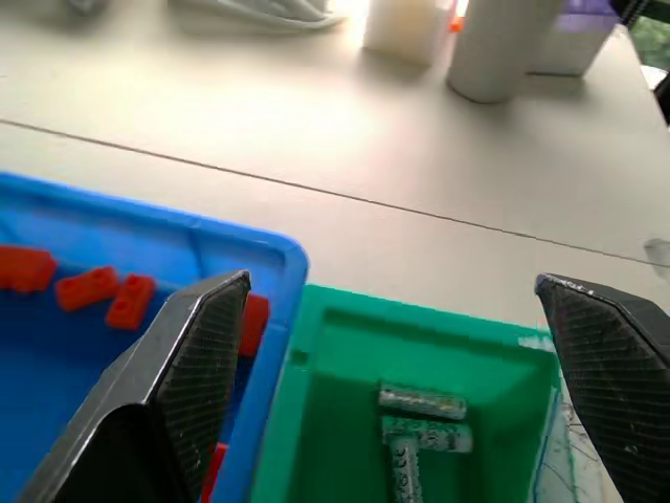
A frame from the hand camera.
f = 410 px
- Give an estimate of the distance between the spot at pixel (x=581, y=390) and the batteries at pixel (x=423, y=402). Use meters.
- 0.138m
- How far does the spot at pixel (x=363, y=20) lie from the point of view of this shot (meters)?
- 0.467m
- Is the spot at pixel (x=474, y=215) or the batteries at pixel (x=423, y=402) the nearer one?
- The batteries at pixel (x=423, y=402)
- Is the spot at pixel (x=391, y=472) nearer to the point the photo was taken from than the spot at pixel (x=581, y=390)?
- No
- please estimate depth for the spot at pixel (x=131, y=167)
Use meters.
- 0.297m
- how far away is the spot at pixel (x=248, y=395) from the camera in this shot
Use meters.
- 0.161m
